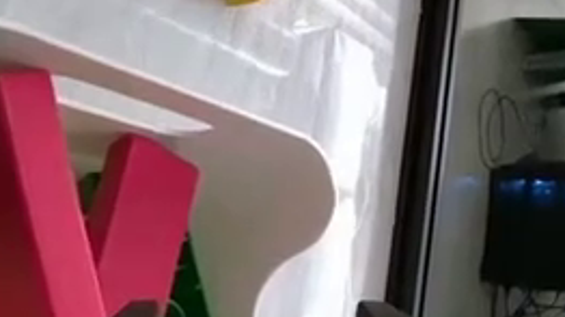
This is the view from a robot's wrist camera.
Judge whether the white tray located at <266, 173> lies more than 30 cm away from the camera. No
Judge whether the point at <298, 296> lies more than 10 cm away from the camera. Yes
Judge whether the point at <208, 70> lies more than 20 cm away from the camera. Yes
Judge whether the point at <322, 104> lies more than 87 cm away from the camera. No
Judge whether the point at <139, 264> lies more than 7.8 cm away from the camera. Yes
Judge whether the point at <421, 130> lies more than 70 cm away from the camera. No
